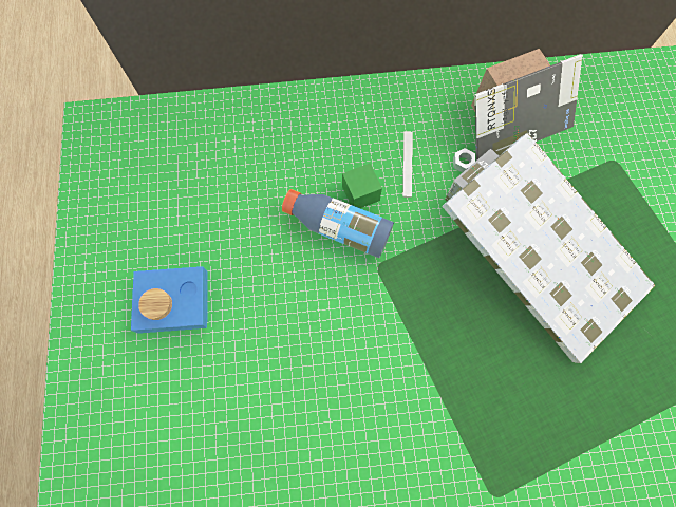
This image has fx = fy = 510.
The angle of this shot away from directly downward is 18 deg.
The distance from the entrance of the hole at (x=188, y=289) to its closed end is 4 mm.
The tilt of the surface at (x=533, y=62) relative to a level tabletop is 0 deg.
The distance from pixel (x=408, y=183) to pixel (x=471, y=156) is 89 mm.
